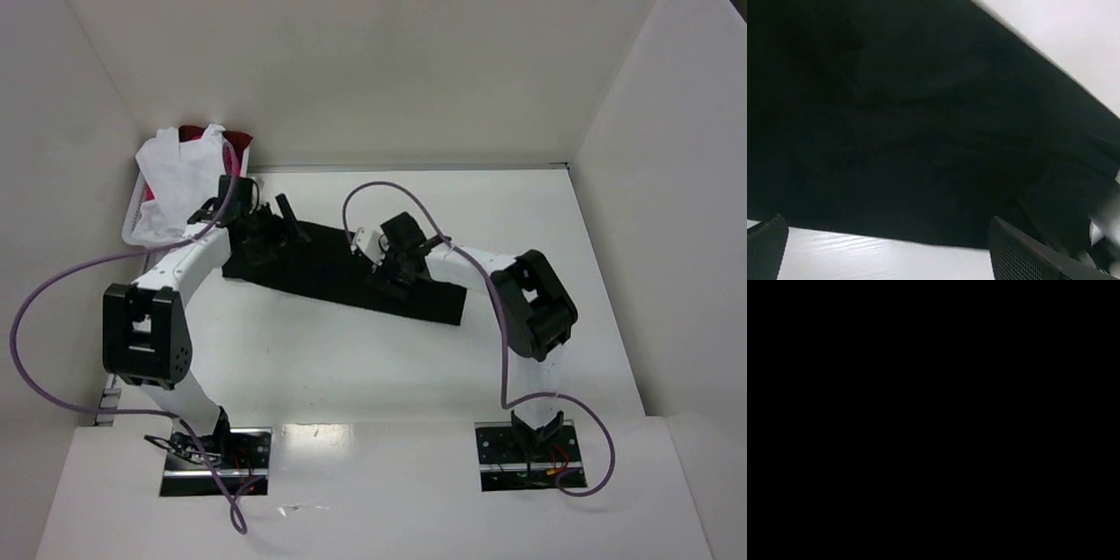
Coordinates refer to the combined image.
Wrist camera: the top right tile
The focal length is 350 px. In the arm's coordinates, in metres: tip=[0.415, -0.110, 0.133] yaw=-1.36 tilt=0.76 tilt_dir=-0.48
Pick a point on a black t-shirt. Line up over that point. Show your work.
Black t-shirt: pixel (837, 98)
Where the gripper would land: (807, 161)
Gap right in the image ≈ 0.025 m
Gap up in the image ≈ 0.041 m
Image right, in the arm's axes = (cos(yaw), sin(yaw)) = (cos(-1.36), sin(-1.36)) = (0.209, -0.978)
Image up, in the arm's axes = (-sin(yaw), cos(yaw)) = (0.978, 0.209)
Move = gap right × image right + gap up × image up = 0.025 × (0.209, -0.978) + 0.041 × (0.978, 0.209) = (0.045, -0.016) m
Target = tip + move = (0.415, -0.110) + (0.045, -0.016) = (0.460, -0.126) m
Length of the move = √(0.045² + (-0.016)²) = 0.048 m
Lined up before moving (within 0.02 m)? 0.048 ≥ 0.02, so no
